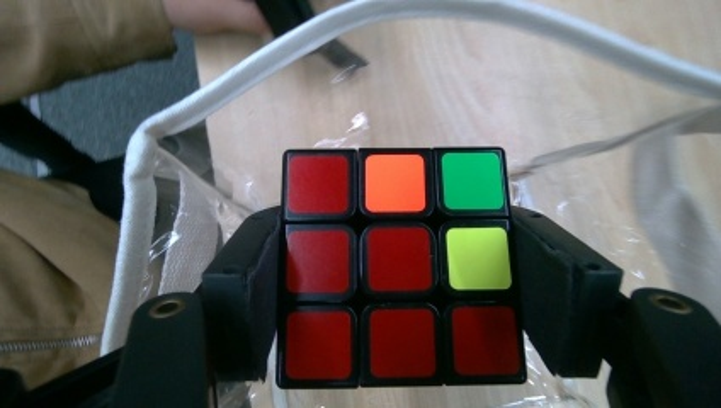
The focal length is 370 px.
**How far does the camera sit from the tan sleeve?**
I'd say 11.7 inches.

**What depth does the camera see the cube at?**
The depth is 3.5 inches.

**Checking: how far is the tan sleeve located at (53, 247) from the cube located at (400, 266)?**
Roughly 13.2 inches.

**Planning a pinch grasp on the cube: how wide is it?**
2.2 inches wide.

